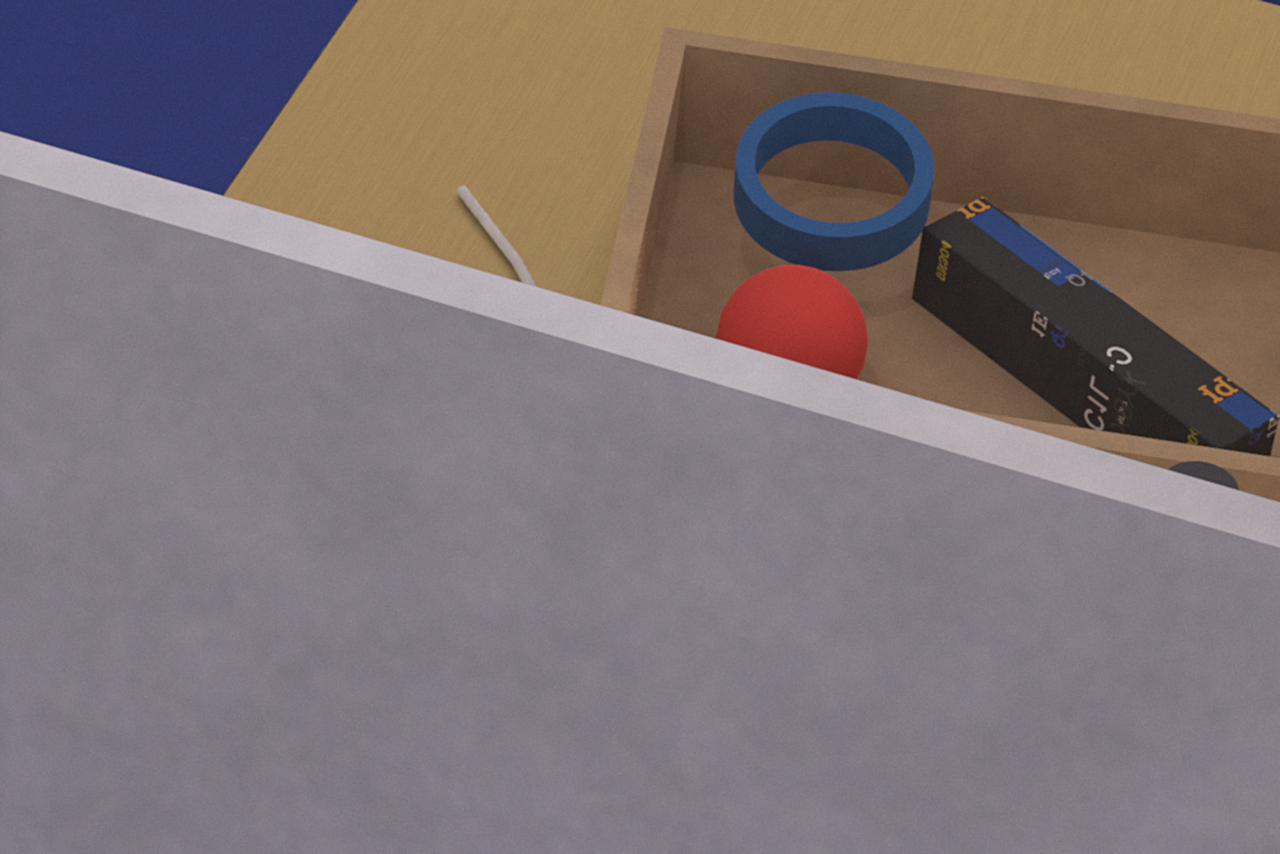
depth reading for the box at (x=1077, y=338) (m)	2.18
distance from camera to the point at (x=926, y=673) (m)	1.52
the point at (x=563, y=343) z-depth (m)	1.48
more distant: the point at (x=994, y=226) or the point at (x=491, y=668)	point at (x=994, y=226)
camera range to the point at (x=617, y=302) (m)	2.14
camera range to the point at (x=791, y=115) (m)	2.25
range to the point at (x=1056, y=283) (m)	2.21
